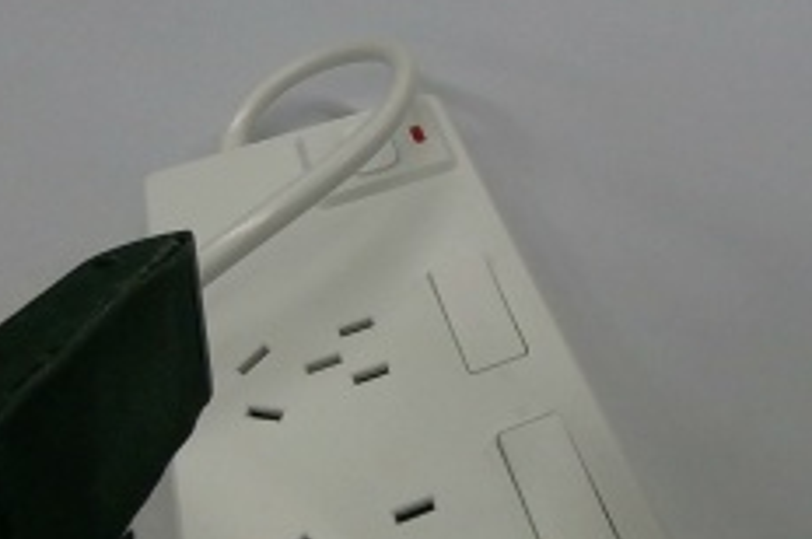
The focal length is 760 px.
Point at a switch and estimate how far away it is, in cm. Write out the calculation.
Pixel: (551, 477)
Opposite edges: (525, 508), (589, 481)
Apparent size = √((589 - 525)² + (508 - 481)²) = 69 px
Actual size ≈ 1.3 cm
Distance from the camera = focal length × actual size / apparent size = 760 × 1.3 / 69 = 14.3 cm
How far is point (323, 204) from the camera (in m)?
0.19
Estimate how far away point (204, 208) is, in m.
0.20
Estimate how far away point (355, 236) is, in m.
0.18
